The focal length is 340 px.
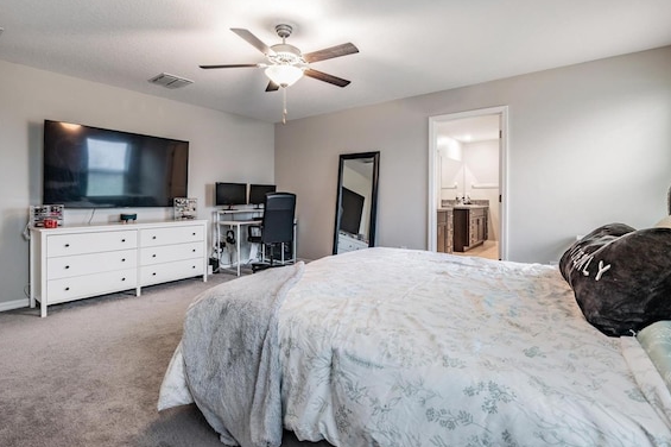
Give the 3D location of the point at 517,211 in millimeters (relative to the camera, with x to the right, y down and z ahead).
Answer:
(1962, -139, 3773)

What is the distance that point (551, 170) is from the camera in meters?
3.57

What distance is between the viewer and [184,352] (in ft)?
5.16

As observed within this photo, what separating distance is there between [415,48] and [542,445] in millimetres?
3041

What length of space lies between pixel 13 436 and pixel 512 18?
3847mm

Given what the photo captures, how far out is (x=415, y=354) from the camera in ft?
3.41

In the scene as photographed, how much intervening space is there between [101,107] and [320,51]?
2.99 metres

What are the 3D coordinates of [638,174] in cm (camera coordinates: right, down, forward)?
(275, -45, 319)

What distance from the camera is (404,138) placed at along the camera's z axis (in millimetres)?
4538

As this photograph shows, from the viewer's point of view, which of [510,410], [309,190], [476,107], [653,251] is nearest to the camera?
[510,410]

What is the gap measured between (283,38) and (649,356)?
2.87 m

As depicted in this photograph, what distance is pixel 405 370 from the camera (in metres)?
1.02

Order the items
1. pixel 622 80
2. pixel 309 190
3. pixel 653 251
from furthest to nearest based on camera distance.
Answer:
pixel 309 190 → pixel 622 80 → pixel 653 251

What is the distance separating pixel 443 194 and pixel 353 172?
143 inches

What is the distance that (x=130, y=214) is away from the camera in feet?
13.5

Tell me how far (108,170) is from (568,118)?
4.89 meters

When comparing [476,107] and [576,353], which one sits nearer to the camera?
[576,353]

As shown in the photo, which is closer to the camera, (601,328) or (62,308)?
(601,328)

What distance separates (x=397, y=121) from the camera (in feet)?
15.0

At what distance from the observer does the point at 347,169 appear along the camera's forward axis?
5075 mm

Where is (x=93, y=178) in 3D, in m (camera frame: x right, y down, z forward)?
(-2.64, -0.49, 3.68)

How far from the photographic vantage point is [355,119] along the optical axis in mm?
4949

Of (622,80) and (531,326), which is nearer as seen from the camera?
(531,326)
